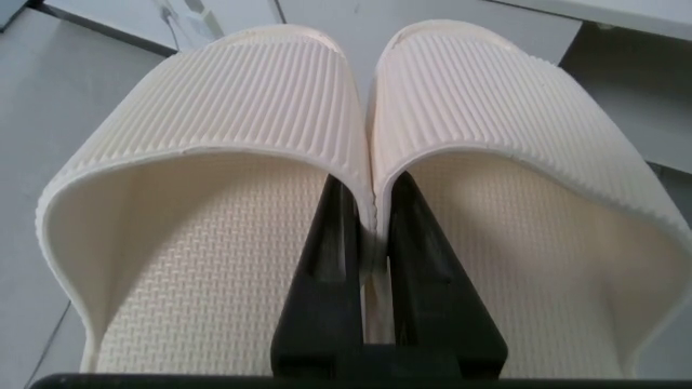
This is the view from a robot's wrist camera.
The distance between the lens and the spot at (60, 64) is 5.0 ft.
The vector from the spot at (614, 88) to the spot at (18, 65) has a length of 7.1 ft.
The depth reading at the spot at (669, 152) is 1.3 ft.
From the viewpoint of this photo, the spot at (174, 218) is 0.4 ft away.
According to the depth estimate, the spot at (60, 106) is 4.8 ft from the camera.
